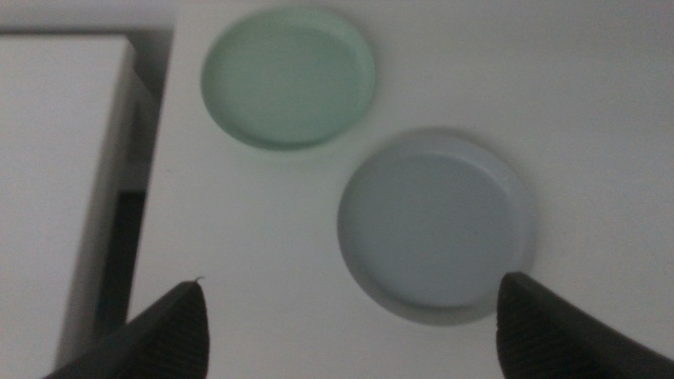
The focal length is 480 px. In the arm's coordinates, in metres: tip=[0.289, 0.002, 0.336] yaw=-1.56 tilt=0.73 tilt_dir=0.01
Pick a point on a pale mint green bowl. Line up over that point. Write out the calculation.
Pale mint green bowl: pixel (289, 70)
Spot straight below the gripper: (351, 346)
Error right in the picture ≈ -0.055 m
Error up in the picture ≈ 0.294 m
Picture right, in the arm's axes = (cos(yaw), sin(yaw)) = (cos(-1.56), sin(-1.56)) = (0.011, -1.000)
Picture up, in the arm's axes = (-sin(yaw), cos(yaw)) = (1.000, 0.011)
Move = error right · picture right + error up · picture up = -0.055 · (0.011, -1.000) + 0.294 · (1.000, 0.011) = (0.293, 0.058) m
New position = tip + move = (0.289, 0.002) + (0.293, 0.058) = (0.582, 0.060) m
Length of the move = √(0.293² + 0.058²) = 0.299 m
Lined up before moving (within 0.02 m)? 0.299 ≥ 0.02, so no
